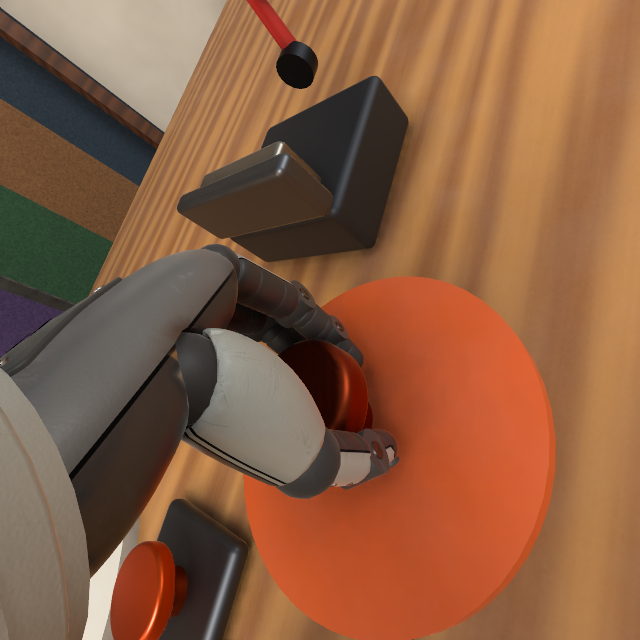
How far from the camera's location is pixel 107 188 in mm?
1450

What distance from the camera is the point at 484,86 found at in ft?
1.073

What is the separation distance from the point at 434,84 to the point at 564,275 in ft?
0.794

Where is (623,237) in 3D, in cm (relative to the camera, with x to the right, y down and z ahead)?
(16.4, -4.5, 21.6)

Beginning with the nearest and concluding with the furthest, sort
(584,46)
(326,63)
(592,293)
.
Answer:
(592,293) < (584,46) < (326,63)

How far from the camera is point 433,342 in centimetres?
15.8

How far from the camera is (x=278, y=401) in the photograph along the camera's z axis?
0.082 m

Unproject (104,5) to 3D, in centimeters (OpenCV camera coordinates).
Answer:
(-84.7, -123.6, 156.8)

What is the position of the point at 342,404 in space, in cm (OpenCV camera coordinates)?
(0.7, 2.7, 12.7)

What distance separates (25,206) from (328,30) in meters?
1.189

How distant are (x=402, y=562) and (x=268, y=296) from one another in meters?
0.099

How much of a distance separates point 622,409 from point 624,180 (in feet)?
0.430

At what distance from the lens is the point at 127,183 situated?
59.01 inches

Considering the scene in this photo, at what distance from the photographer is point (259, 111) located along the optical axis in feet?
2.060

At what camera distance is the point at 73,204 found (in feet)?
4.509

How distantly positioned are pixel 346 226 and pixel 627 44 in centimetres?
21.3

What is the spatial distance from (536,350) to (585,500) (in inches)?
3.02

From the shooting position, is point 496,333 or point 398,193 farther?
point 398,193

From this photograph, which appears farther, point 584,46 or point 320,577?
point 584,46

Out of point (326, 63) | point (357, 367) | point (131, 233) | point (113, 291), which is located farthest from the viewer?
point (131, 233)

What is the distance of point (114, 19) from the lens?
159.5 centimetres

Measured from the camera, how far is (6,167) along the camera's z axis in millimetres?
1243

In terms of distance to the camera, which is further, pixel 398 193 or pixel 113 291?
pixel 398 193
